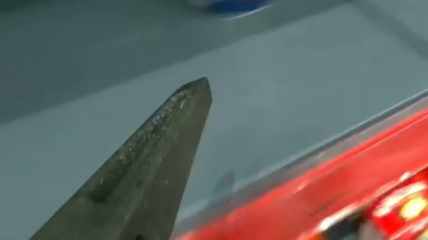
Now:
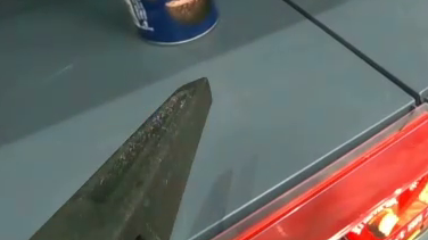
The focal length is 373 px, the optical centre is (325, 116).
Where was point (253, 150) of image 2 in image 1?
[306, 111]
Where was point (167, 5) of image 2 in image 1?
out of view
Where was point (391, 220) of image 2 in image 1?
[416, 205]
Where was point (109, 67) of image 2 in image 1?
[174, 35]
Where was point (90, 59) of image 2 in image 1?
[157, 28]
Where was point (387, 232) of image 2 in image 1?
[412, 217]
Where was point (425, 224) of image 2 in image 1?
out of view
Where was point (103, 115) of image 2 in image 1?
[170, 75]
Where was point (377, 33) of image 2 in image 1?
[419, 17]
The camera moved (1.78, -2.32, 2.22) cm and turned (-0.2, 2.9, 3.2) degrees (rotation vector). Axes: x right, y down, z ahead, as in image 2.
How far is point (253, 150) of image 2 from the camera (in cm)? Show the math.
Match in image 1: (306, 111)
Lens distortion: small
Without the rotation = (306, 111) rotated by (0.2, -2.9, -3.2) degrees = (287, 111)
Parallax in y = 111 - 150 = -39 px
Pixels from centre = 111 - 116 = -5 px
Depth = (focal length * move down - pixels from centre * move ahead) / parallax = (373 * (-2.32) - (-5) * 2.22) / (-39) = (-865.36 - (-11.1)) / (-39) = -854.26 / (-39) = 21.9 cm
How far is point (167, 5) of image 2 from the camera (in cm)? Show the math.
Match in image 1: out of view, so can't triangulate
Estimated depth ≈ 26.5 cm
